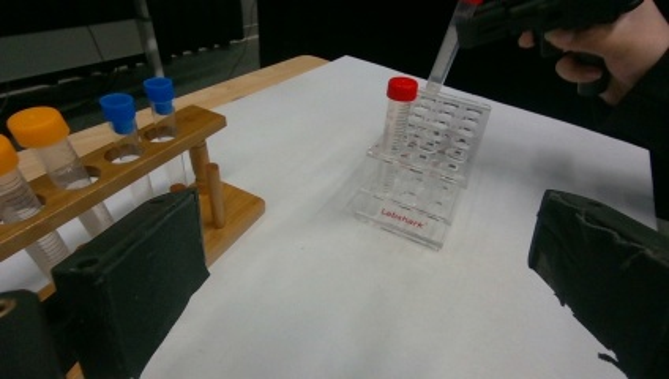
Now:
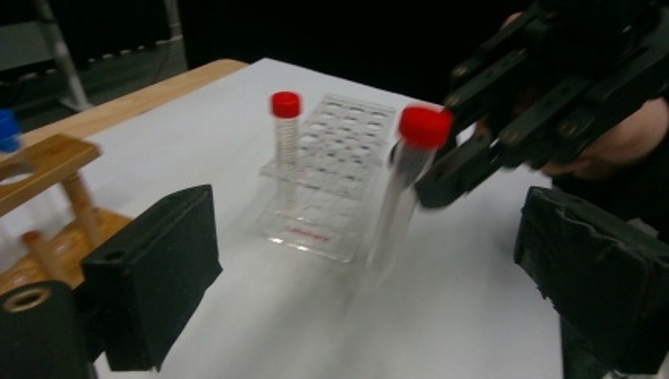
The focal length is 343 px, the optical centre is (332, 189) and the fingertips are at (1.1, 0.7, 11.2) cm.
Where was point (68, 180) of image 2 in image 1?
[197, 146]
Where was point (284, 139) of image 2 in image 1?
[394, 123]
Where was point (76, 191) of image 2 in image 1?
[200, 158]
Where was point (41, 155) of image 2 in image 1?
[182, 121]
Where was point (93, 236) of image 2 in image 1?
[217, 196]
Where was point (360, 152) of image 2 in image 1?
[458, 144]
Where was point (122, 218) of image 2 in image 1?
[231, 187]
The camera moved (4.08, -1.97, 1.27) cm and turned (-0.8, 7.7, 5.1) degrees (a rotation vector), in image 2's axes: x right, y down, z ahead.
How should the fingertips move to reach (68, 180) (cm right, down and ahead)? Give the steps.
Match in image 1: (197, 146)
Lens distortion: small
Corrected for the turn = (197, 146) rotated by (0.8, -7.7, -5.1) degrees = (136, 153)
Disparity in x = 136 - 68 = 68 px
Pixels from centre = 136 - 332 = -196 px
Depth = (focal length * move right - pixels from centre * move ahead) / disparity = (343 * 4.08 - (-196) * 1.27) / 68 = (1399.44 - (-248.92)) / 68 = 1648.36 / 68 = 24.2 cm
Right of the camera: about -18.9 cm
Down from the camera: about -0.6 cm
From the fingertips = (right, down, depth) - fingertips = (-18.9, -0.6, 24.2) - (1.1, 0.7, 11.2) = (-20.0, -1.3, 13.0) cm
Between the fingers? no
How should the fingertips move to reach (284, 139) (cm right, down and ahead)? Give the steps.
Match in image 1: (394, 123)
Lens distortion: small
Corrected for the turn = (394, 123) rotated by (0.8, -7.7, -5.1) degrees = (341, 116)
Disparity in x = 341 - 284 = 57 px
Pixels from centre = 341 - 332 = 9 px
Depth = (focal length * move right - pixels from centre * move ahead) / disparity = (343 * 4.08 - 9 * 1.27) / 57 = (1399.44 - 11.43) / 57 = 1388.01 / 57 = 24.4 cm
Right of the camera = (x - centre x) * depth / focal length = (284 - 332) * 24.4 / 343 = -3.4 cm
Down from the camera = (y - centre y) * depth / focal length = (139 - 189) * 24.4 / 343 = -3.6 cm
From the fingertips = (right, down, depth) - fingertips = (-3.4, -3.6, 24.4) - (1.1, 0.7, 11.2) = (-4.5, -4.3, 13.2) cm
Between the fingers? no
